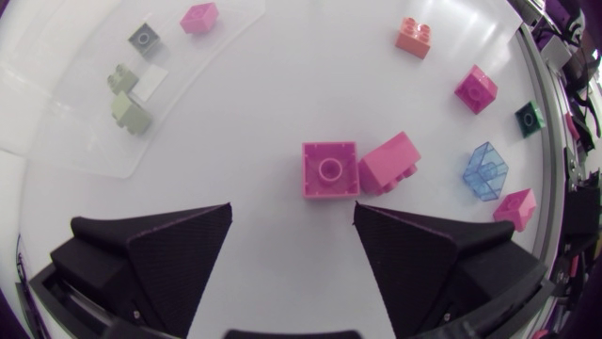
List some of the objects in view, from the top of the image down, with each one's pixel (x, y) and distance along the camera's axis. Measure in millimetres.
pink toy brick: [200, 18], 172 mm
pink toy brick: [414, 38], 147 mm
light green toy brick: [145, 39], 180 mm
light green toy brick: [123, 79], 168 mm
light green toy brick: [127, 113], 136 mm
pink toy brick: [381, 169], 105 mm
pink toy brick: [330, 169], 121 mm

